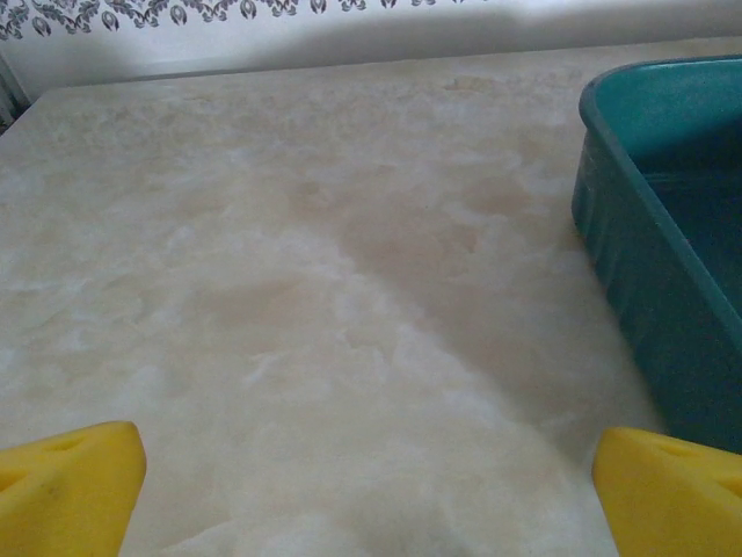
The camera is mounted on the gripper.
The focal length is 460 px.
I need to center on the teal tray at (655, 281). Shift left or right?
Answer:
Right.
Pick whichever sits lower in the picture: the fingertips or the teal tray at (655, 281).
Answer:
The fingertips.
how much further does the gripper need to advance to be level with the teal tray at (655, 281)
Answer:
0.062 metres.
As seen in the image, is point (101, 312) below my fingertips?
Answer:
No.
